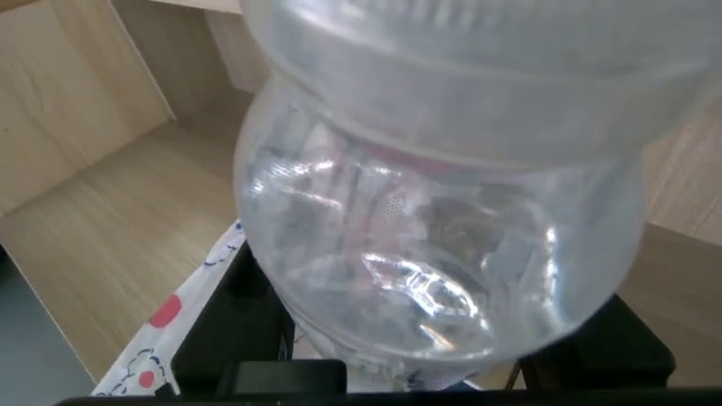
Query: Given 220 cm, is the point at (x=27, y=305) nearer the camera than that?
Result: Yes.
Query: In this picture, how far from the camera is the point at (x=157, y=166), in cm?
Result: The camera is 62.5 cm from the point at (x=157, y=166).
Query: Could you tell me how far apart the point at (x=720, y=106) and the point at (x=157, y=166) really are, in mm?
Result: Close to 719 mm.
